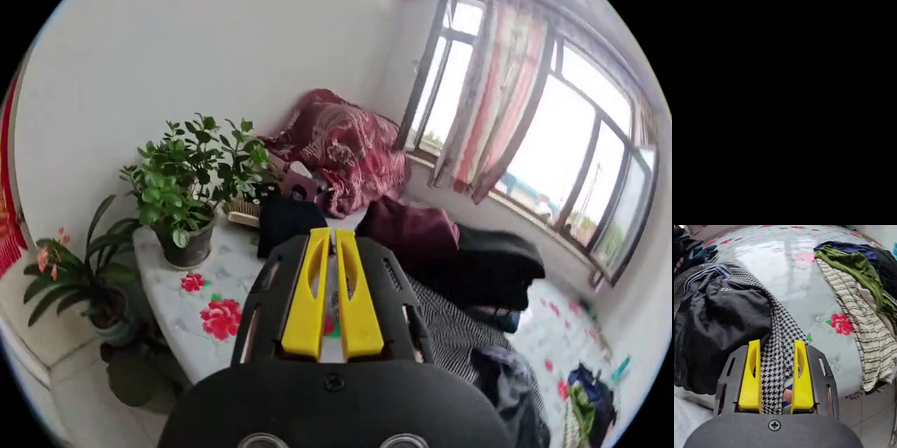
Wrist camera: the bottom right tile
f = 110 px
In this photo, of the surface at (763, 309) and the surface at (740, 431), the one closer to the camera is the surface at (740, 431).
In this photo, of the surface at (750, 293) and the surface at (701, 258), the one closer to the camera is the surface at (750, 293).
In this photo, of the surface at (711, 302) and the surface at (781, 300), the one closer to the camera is the surface at (711, 302).
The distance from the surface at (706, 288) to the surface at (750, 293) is 175 mm.
